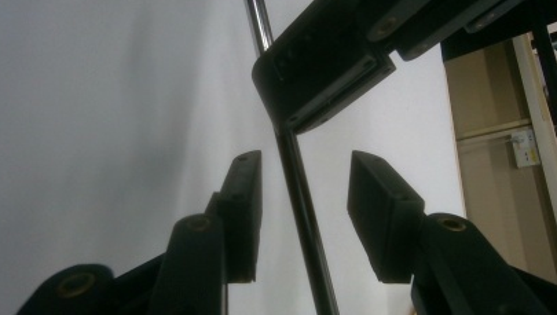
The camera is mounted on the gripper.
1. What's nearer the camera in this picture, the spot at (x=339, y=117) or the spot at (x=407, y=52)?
spot at (x=407, y=52)
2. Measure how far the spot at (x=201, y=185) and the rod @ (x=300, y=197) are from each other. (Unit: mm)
55
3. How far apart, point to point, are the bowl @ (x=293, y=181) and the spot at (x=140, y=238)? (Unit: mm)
Not visible.
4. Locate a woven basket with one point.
No woven basket in this image.
